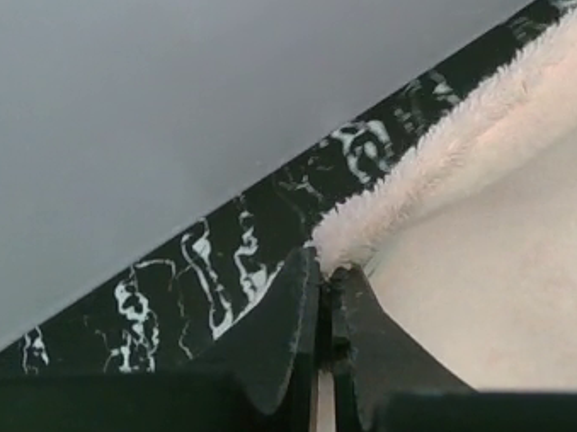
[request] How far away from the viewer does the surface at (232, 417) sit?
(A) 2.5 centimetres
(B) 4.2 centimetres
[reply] (B) 4.2 centimetres
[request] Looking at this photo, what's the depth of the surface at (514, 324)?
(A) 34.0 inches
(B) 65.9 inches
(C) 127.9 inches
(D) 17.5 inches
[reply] (D) 17.5 inches
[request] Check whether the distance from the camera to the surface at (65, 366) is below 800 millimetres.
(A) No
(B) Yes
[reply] (B) Yes
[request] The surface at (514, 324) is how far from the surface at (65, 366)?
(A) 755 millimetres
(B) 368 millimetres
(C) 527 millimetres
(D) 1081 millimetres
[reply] (B) 368 millimetres
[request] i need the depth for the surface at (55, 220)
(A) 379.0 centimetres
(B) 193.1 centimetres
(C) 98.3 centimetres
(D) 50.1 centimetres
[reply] (D) 50.1 centimetres
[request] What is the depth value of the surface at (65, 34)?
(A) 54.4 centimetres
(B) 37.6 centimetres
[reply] (B) 37.6 centimetres
